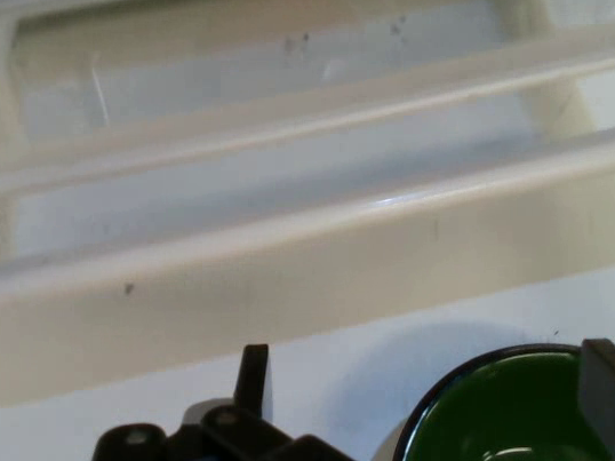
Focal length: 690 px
**If you measured from the camera, would the green bowl at column 500, row 415 or the spot at pixel column 143, row 328 be closer?**
the green bowl at column 500, row 415

**What's the distance from my viewpoint to the spot at pixel column 342, row 92?**
11.3 inches

**the depth at the spot at pixel column 340, row 6?**
19.8 inches

**the spot at pixel column 567, row 284 or the spot at pixel column 201, row 37 nearer to camera**
the spot at pixel column 567, row 284

**The spot at pixel column 22, row 100 is how far from the camera?**
18.5 inches

**What distance is the spot at pixel column 527, row 197 from the camera at?**
17.0 inches

